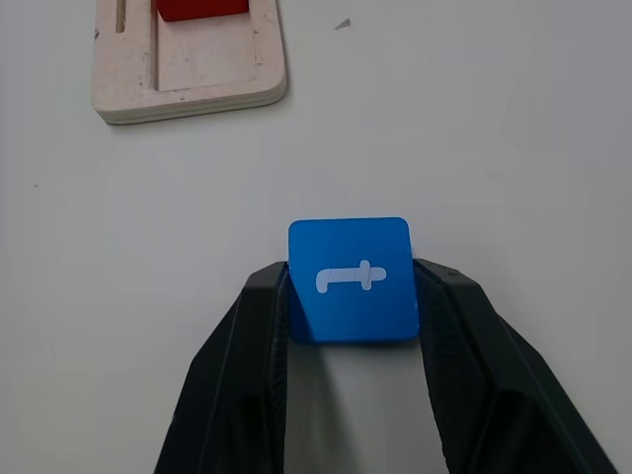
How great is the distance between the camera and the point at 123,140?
11.5cm

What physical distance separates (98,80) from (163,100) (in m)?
0.021

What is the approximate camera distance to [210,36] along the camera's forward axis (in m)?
0.123

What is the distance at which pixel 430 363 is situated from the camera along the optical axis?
3.20 inches

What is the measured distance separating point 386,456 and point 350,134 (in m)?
0.085

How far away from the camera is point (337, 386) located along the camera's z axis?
0.095 meters

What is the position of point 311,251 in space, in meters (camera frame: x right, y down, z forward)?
(0.000, 0.004, 0.093)

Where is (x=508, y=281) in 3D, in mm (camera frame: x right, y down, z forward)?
(53, 12, 103)

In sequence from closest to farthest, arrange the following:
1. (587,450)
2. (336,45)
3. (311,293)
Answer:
(587,450)
(311,293)
(336,45)

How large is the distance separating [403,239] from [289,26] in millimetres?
83

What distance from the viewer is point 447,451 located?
0.240 feet

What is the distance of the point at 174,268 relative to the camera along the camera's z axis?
10.2 cm

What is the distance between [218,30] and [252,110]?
0.100ft

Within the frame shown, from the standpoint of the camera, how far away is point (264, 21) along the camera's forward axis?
0.396 feet

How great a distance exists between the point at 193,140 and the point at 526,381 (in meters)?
0.102

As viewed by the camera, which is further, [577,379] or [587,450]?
[577,379]

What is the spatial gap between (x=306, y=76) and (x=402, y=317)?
7.9 centimetres

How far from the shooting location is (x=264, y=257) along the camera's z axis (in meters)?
0.106

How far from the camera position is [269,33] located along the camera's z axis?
12.0 cm

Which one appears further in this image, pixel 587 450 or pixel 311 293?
pixel 311 293

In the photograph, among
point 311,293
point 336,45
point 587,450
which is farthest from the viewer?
point 336,45

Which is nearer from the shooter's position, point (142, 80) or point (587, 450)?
point (587, 450)

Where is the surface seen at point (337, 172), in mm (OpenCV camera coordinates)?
(7, -18, 111)
